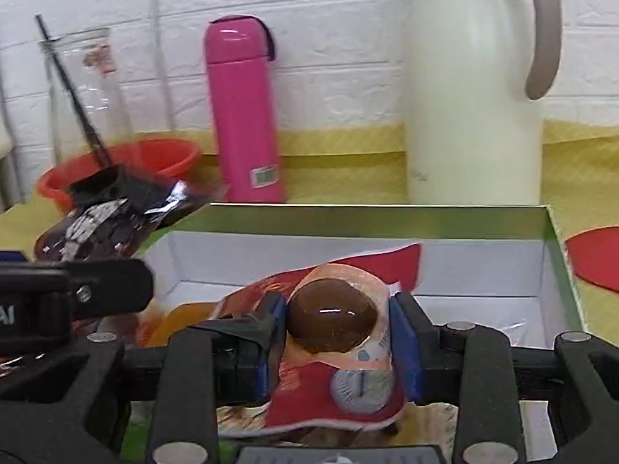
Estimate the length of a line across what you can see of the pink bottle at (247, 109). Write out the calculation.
Actual size ≈ 6.6 cm
Edges: (211, 112), (275, 108)
Size in the image = √((275 - 211)² + (112 - 108)²) = 64 px
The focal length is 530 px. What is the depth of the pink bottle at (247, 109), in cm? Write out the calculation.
Depth = focal length · actual size / size in the image = 530 · 6.6 / 64 = 54.7 cm
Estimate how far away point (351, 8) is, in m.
0.549
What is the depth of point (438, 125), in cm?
45.9
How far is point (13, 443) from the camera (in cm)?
4.8
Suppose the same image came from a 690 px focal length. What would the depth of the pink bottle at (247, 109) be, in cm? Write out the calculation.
Depth = focal length · actual size / size in the image = 690 · 6.6 / 64 = 71.2 cm
